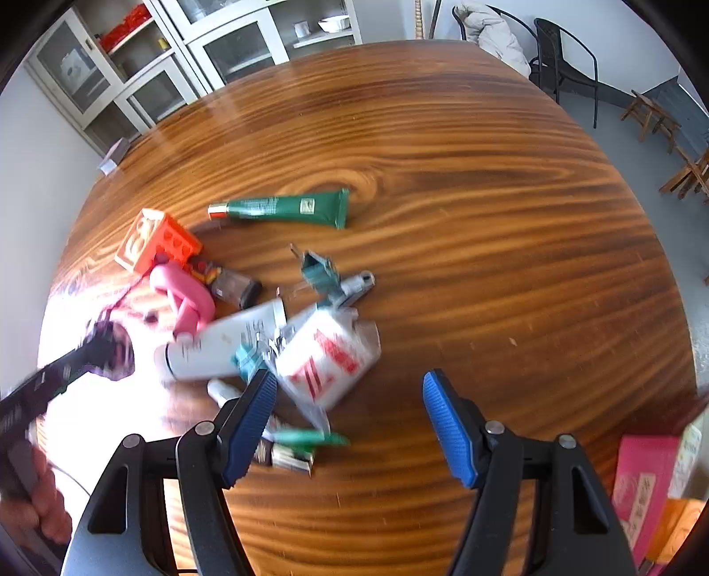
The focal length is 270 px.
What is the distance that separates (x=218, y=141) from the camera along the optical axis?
0.940 feet

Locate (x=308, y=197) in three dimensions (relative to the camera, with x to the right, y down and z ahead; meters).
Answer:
(-0.029, -0.076, 0.185)

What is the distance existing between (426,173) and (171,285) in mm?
204

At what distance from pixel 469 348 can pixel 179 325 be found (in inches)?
7.03

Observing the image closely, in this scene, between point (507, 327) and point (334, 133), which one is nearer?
point (507, 327)

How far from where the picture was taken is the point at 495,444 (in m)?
0.06

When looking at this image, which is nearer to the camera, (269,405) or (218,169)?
(269,405)

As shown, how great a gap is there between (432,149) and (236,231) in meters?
0.18

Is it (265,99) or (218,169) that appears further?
(265,99)

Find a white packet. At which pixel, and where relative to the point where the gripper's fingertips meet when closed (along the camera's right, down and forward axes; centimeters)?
(328, 359), offset (-1.0, -1.1, -0.6)

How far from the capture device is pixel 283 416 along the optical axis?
151 millimetres

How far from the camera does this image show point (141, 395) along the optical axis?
177 mm

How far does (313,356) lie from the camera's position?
0.12 m

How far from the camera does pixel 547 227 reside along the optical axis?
16.0cm

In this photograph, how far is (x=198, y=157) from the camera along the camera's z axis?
11.18 inches

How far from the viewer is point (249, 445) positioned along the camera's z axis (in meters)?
0.08

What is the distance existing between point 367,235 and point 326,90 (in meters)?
0.26

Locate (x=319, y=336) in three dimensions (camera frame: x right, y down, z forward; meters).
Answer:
(-0.014, 0.016, 0.126)
